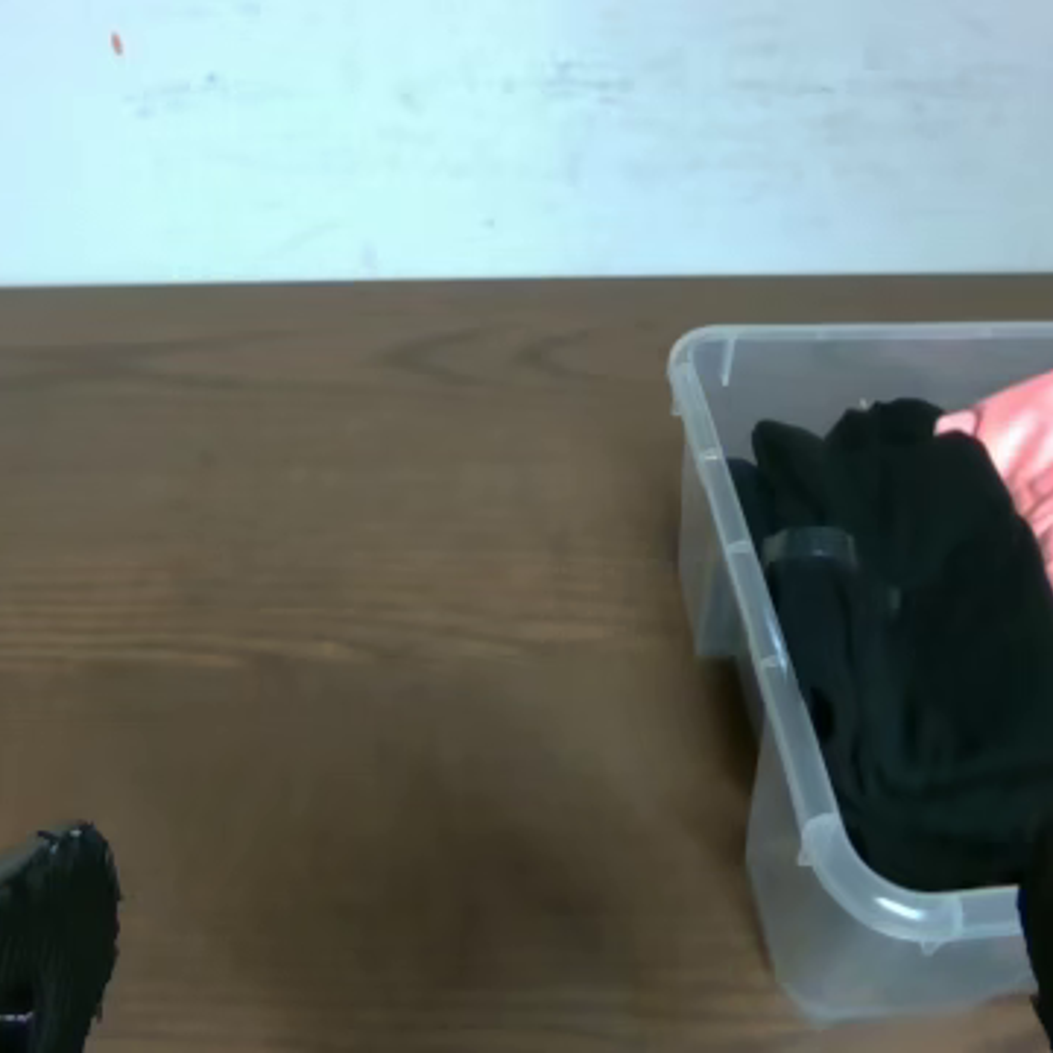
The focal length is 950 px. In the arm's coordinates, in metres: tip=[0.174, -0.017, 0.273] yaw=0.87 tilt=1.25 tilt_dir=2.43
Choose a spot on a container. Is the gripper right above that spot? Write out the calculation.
Container: at (881, 925)
Going straight down, the gripper lands: below the image
Error right in the image ≈ 0.096 m
Error up in the image ≈ 0.061 m
Image right, in the arm's axes = (cos(yaw), sin(yaw)) = (cos(0.87), sin(0.87)) = (0.645, 0.764)
Image up, in the arm's axes = (-sin(yaw), cos(yaw)) = (-0.764, 0.645)
Move = error right · image right + error up · image up = 0.096 · (0.645, 0.764) + 0.061 · (-0.764, 0.645) = (0.015, 0.113) m
Target = tip + move = (0.174, -0.017) + (0.015, 0.113) = (0.189, 0.096) m
Distance to move = √(0.015² + 0.113²) = 0.114 m
Lined up (within 0.02 m)? 0.114 ≥ 0.02, so no
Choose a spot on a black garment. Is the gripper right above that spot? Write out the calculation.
Black garment: at (934, 659)
Going straight down, the gripper lands: below the image
Error right in the image ≈ 0.144 m
Error up in the image ≈ 0.164 m
Image right, in the arm's axes = (cos(yaw), sin(yaw)) = (cos(0.87), sin(0.87)) = (0.645, 0.764)
Image up, in the arm's axes = (-sin(yaw), cos(yaw)) = (-0.764, 0.645)
Move = error right · image right + error up · image up = 0.144 · (0.645, 0.764) + 0.164 · (-0.764, 0.645) = (-0.032, 0.216) m
Target = tip + move = (0.174, -0.017) + (-0.032, 0.216) = (0.142, 0.199) m
Distance to move = √((-0.032)² + 0.216²) = 0.218 m
Lined up (within 0.02 m)? 0.218 ≥ 0.02, so no
